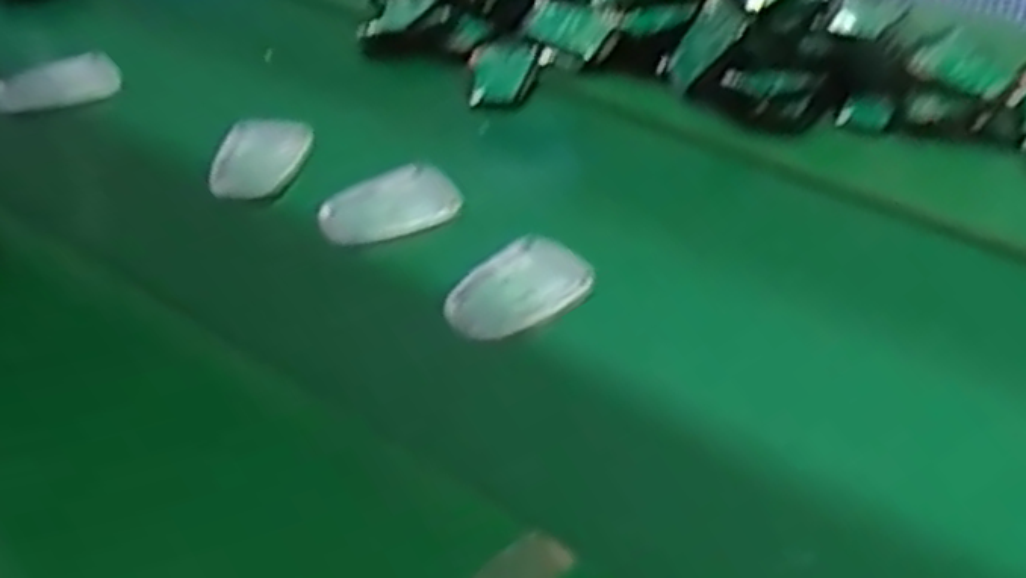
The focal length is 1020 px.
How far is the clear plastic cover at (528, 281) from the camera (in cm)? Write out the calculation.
Edges: (449, 326), (577, 254)
Physical size ~ 10.0 cm
Size in the image = sqrt((577 - 449)**2 + (326 - 254)**2) = 147 px
Depth = focal length * physical size / size in the image = 1020 * 10.0 / 147 = 69.4 cm
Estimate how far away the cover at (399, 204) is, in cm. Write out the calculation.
Edges: (320, 228), (455, 184)
Physical size ~ 10.7 cm
Size in the image = sqrt((455 - 320)**2 + (228 - 184)**2) = 142 px
Depth = focal length * physical size / size in the image = 1020 * 10.7 / 142 = 76.9 cm
